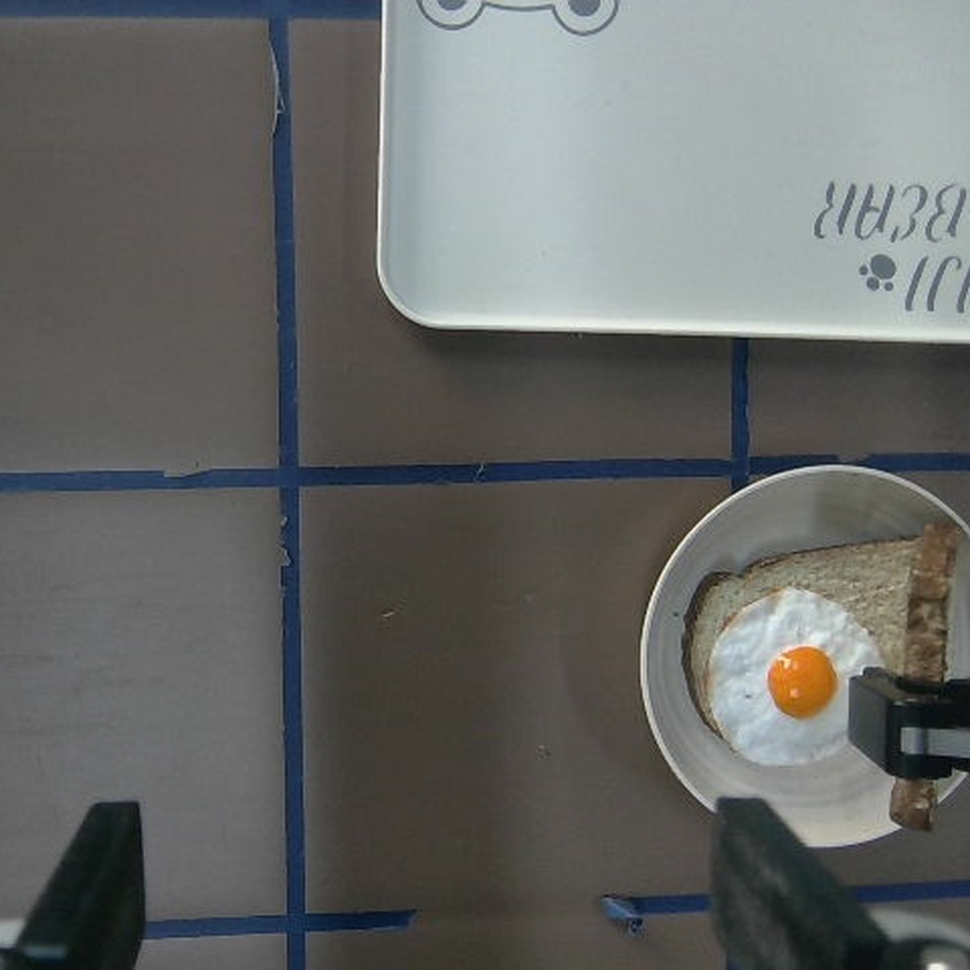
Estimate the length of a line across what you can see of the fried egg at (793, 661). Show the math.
Actual size ≈ 9.0 cm
Endpoints: (752, 758), (822, 596)
Apparent size = √((822 - 752)² + (758 - 596)²) = 176 px
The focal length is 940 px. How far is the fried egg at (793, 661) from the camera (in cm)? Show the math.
Distance from the camera = focal length × actual size / apparent size = 940 × 9.0 / 176 = 48.1 cm
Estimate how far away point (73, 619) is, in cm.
48.3
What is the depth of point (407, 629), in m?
0.493
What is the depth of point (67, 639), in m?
0.484
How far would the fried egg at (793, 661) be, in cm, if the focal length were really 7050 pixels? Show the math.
Distance from the camera = focal length × actual size / apparent size = 7050 × 9.0 / 176 = 360.5 cm
